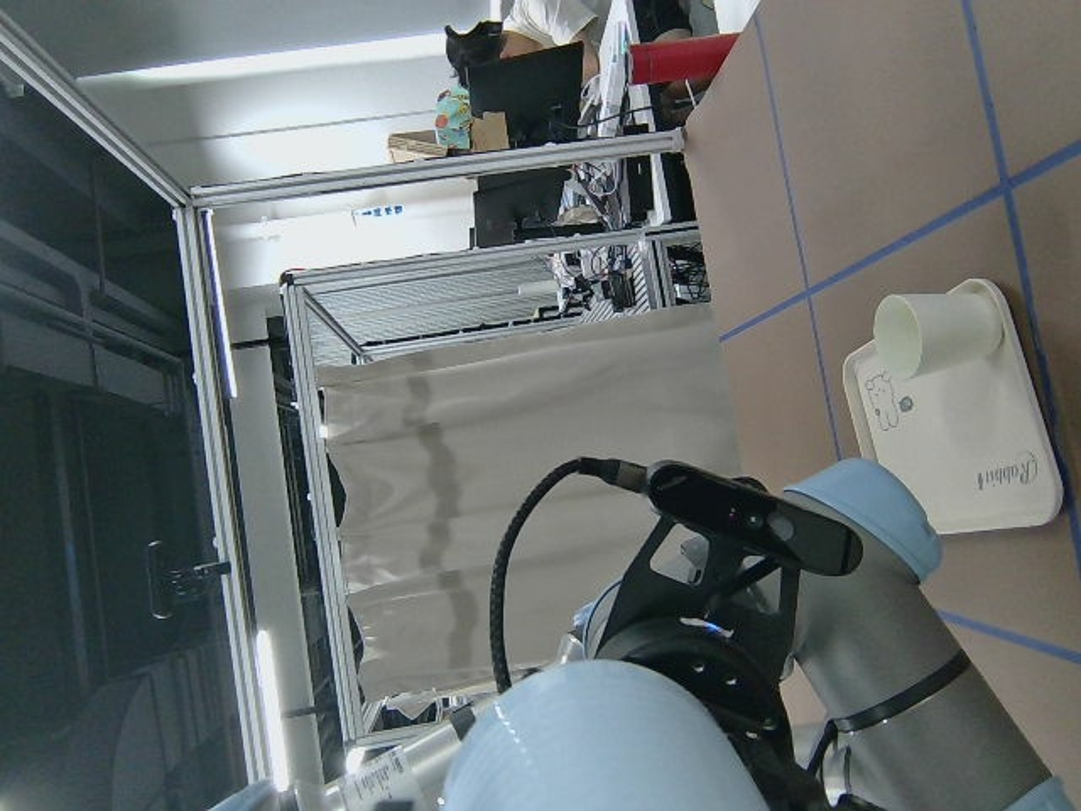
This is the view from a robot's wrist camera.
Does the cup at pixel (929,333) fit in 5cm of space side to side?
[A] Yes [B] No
[B] No
